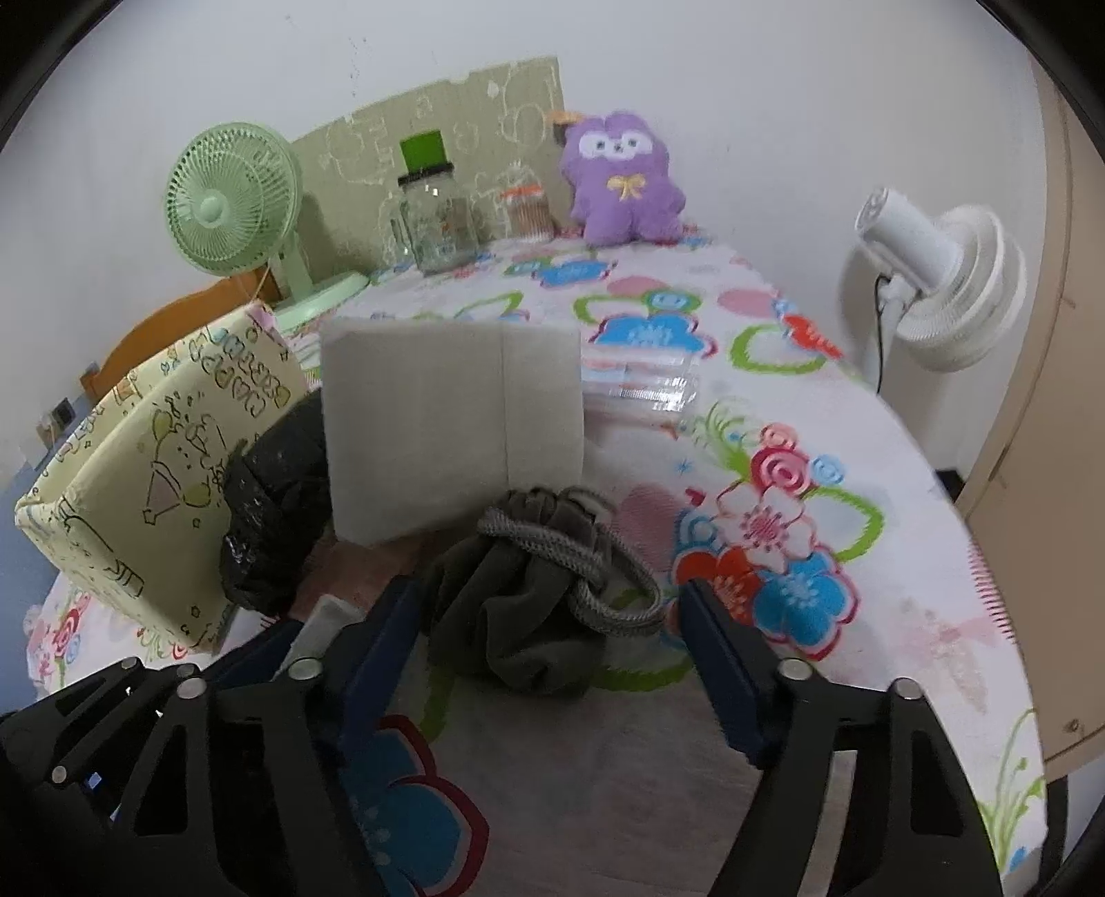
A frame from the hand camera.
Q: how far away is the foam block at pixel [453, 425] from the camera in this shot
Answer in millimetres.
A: 123
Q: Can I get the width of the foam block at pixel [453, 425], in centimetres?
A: 6.1
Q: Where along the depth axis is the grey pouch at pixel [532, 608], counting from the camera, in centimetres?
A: 10.6
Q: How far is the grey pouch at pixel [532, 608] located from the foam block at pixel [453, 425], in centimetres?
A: 5.7
